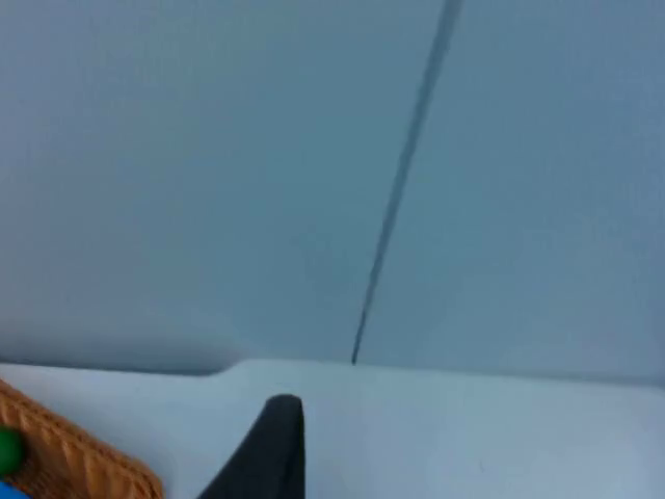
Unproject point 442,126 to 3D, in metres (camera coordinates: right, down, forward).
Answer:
(0.077, -0.099, 0.444)

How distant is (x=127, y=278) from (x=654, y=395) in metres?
0.579

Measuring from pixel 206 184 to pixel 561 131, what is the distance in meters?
0.263

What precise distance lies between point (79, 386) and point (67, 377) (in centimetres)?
1.7

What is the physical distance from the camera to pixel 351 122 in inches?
17.38

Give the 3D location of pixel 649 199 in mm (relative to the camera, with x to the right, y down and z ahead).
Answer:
(250, -54, 501)

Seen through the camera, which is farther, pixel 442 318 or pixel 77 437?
pixel 442 318

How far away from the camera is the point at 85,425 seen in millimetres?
608

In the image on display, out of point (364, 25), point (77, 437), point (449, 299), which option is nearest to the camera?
point (364, 25)

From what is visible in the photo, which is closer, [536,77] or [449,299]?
[536,77]

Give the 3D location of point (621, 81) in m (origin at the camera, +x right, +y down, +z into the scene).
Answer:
(0.191, -0.122, 0.420)

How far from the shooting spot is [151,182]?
0.485 meters

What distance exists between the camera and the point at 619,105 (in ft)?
1.425

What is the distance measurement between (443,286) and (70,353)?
395mm

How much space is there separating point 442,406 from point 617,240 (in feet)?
0.816

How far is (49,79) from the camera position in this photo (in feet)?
1.364

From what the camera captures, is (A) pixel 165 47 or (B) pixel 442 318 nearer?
(A) pixel 165 47

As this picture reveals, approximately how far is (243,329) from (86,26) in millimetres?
333

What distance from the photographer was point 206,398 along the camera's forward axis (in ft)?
2.116

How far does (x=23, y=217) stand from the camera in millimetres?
517

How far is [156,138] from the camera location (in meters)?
0.453

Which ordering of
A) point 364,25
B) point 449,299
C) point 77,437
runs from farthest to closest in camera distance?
point 449,299, point 77,437, point 364,25

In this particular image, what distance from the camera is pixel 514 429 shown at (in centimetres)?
66.1
